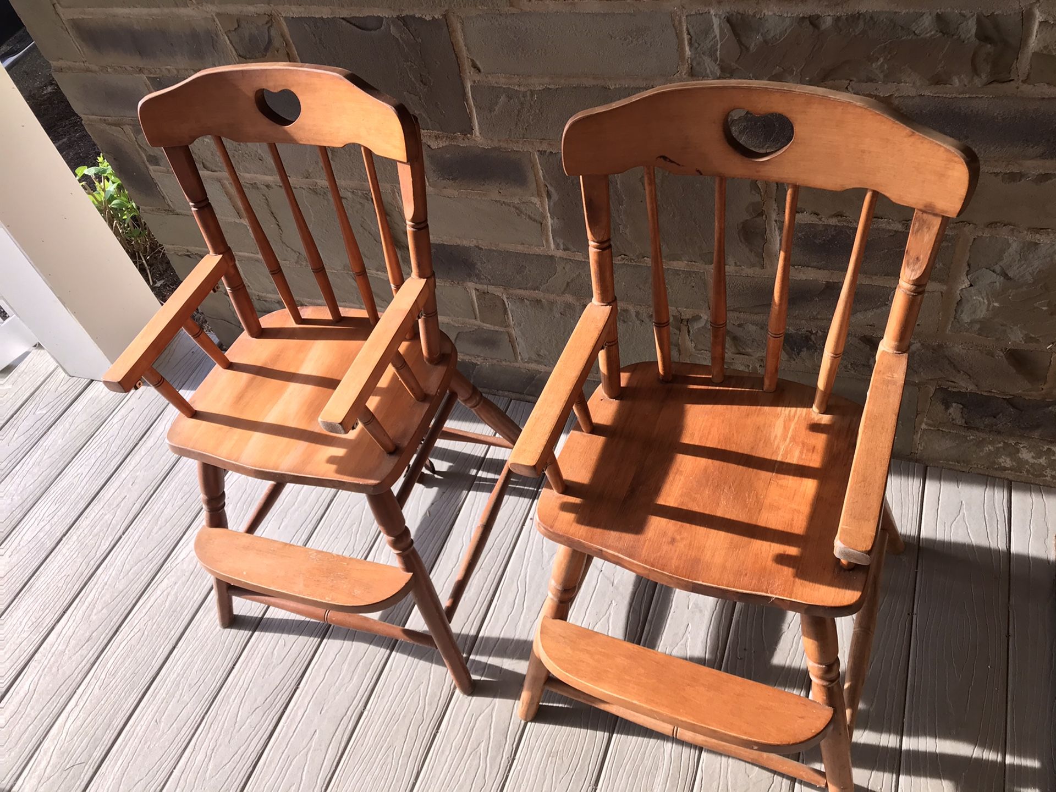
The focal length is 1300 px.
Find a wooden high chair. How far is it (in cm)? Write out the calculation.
Location: (312, 359)
Opposite edges: (261, 64), (362, 630)
Apparent size = √((362 - 261)² + (630 - 64)²) = 575 px
True size ≈ 70.7 cm
Distance from the camera = focal length · true size / apparent size = 1300 · 70.7 / 575 = 159.8 cm
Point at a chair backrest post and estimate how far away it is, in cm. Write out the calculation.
Location: (603, 270)
Opposite edges: (594, 175), (614, 397)
Apparent size = √((614 - 594)² + (397 - 175)²) = 223 px
True size ≈ 24.9 cm
Distance from the camera = focal length · true size / apparent size = 1300 · 24.9 / 223 = 145.2 cm
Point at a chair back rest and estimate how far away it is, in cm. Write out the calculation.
Location: (802, 159)
Opposite edges: (564, 166), (960, 210)
Apparent size = √((960 - 564)² + (210 - 166)²) = 398 px
True size ≈ 41.1 cm
Distance from the camera = focal length · true size / apparent size = 1300 · 41.1 / 398 = 134.2 cm
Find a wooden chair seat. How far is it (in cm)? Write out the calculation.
Location: (712, 489)
Opposite edges: (560, 454), (839, 517)
Apparent size = √((839 - 560)² + (517 - 454)²) = 286 px
True size ≈ 32.1 cm
Distance from the camera = focal length · true size / apparent size = 1300 · 32.1 / 286 = 145.9 cm
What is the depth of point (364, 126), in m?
1.476
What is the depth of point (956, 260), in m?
1.582
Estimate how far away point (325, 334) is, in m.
1.729
